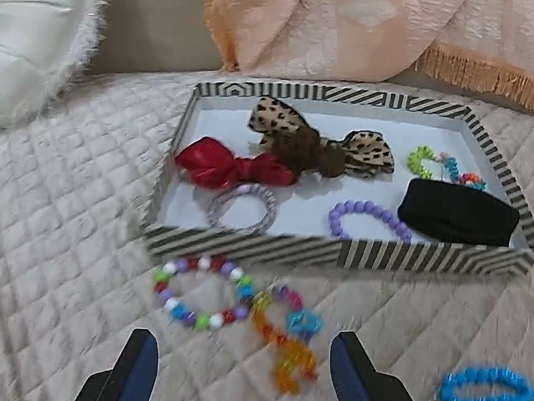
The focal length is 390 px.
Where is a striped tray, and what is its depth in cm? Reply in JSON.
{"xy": [291, 237], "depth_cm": 26.8}
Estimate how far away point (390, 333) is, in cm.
25.4
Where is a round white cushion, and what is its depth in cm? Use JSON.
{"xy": [6, 2], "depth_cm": 36.7}
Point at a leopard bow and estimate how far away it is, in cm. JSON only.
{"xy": [298, 146], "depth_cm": 32.4}
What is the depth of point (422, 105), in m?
0.402
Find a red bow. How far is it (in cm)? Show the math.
Pixel: (209, 163)
Edge pixels: (177, 154), (291, 184)
Apparent span = √((291 − 177)² + (184 − 154)²) = 118 px
True span ≈ 10.5 cm
Depth = focal length × true span / apparent span = 390 × 10.5 / 118 = 34.7 cm
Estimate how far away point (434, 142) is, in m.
0.397
